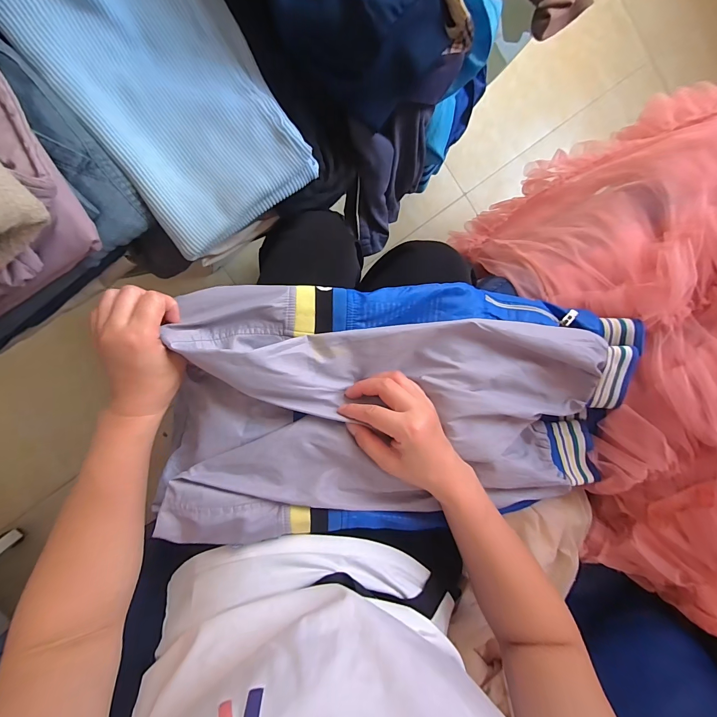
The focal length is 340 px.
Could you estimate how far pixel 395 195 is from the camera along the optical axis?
429mm

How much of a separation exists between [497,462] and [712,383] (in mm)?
267

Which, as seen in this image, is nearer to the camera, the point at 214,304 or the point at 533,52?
the point at 214,304

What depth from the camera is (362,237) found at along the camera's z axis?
1.426 ft

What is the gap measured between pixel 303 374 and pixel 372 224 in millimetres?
224

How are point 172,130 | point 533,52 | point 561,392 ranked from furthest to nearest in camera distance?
point 533,52, point 561,392, point 172,130

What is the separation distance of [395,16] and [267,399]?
0.373 metres

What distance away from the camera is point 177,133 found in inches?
13.25

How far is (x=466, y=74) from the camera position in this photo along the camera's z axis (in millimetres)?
354

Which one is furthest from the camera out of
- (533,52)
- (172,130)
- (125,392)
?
(533,52)

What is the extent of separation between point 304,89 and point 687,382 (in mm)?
541

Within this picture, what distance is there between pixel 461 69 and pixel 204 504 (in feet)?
1.687

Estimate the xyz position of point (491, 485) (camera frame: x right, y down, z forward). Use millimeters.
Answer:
(146, 140, 371)

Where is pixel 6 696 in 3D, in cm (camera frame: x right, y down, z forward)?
(-24.4, 23.4, 23.3)

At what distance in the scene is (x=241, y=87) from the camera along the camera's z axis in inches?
13.41

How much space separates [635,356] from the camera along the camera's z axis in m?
0.407

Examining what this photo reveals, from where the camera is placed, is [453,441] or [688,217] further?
[688,217]

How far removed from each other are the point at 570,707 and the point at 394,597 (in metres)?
0.176

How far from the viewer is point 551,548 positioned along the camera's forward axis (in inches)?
17.73

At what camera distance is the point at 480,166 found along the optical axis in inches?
33.89

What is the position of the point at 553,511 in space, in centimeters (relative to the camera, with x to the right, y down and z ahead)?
(26.3, 20.6, 45.5)

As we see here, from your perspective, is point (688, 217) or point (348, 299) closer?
point (348, 299)

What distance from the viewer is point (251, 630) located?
0.283 meters
